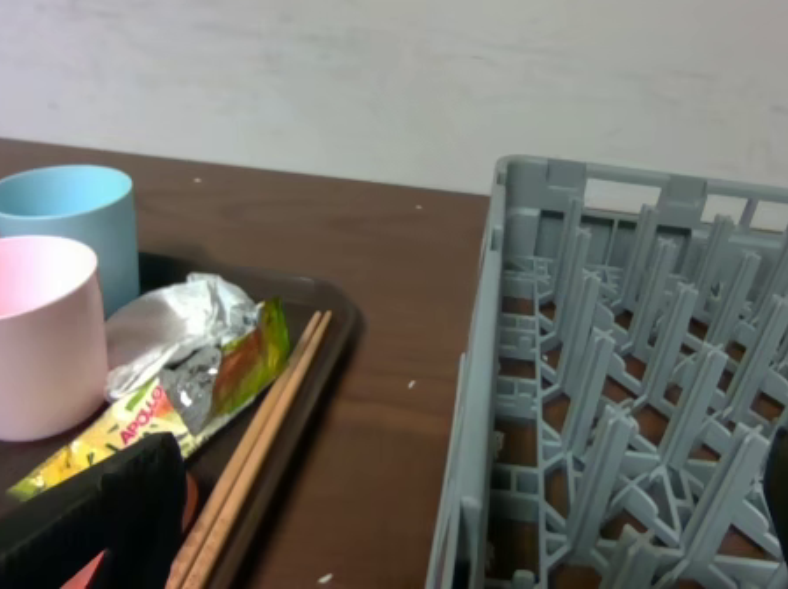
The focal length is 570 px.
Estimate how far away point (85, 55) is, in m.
0.56
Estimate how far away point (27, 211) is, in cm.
33.9
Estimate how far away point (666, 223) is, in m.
0.43
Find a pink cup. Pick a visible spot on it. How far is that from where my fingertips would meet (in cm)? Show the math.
Where the fingertips would meet: pixel (476, 480), depth ≈ 9.5 cm
Pink cup: pixel (32, 276), depth ≈ 28.6 cm
Ahead = object depth - fingertip depth = 28.6 - 9.5 = 19.1 cm
Right of the fingertips ≈ -22.5 cm
Down from the fingertips ≈ -3.2 cm
Straight-line distance = sqrt(ahead^2 + right^2 + down^2) = sqrt(19.1^2 + (-22.5)^2 + (-3.2)^2) = 29.7 cm
